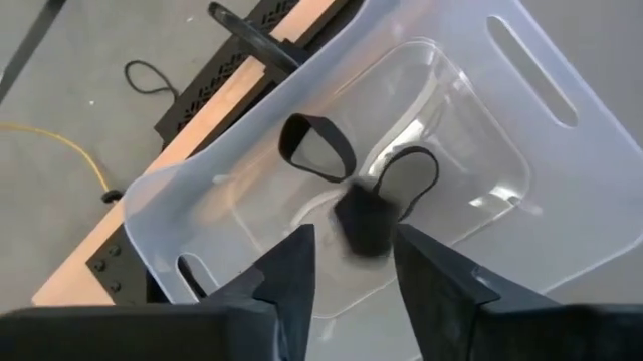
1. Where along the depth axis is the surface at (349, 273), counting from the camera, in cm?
The surface at (349, 273) has a depth from the camera of 22.0 centimeters.
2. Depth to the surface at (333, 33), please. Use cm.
Seen from the camera, the surface at (333, 33) lies at a depth of 19.9 centimeters.
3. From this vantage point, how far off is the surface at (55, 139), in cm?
The surface at (55, 139) sits 140.6 centimeters from the camera.
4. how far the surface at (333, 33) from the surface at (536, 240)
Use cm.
Between the surface at (333, 33) and the surface at (536, 240), the distance is 17.3 centimeters.
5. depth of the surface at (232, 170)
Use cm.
From the lens, the surface at (232, 170) is about 22.7 centimeters away.
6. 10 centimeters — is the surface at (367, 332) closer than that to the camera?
no
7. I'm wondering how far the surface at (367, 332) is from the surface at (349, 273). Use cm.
As the crow flies, the surface at (349, 273) to the surface at (367, 332) is 4.3 centimeters.
